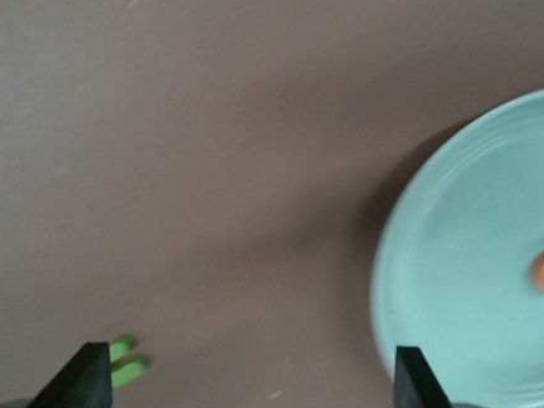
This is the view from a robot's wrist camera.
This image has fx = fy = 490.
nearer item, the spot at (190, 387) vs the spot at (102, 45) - the spot at (102, 45)
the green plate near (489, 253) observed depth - 25.8 centimeters
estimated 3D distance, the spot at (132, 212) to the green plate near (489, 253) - 18.9 centimeters
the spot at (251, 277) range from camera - 26.5 centimeters
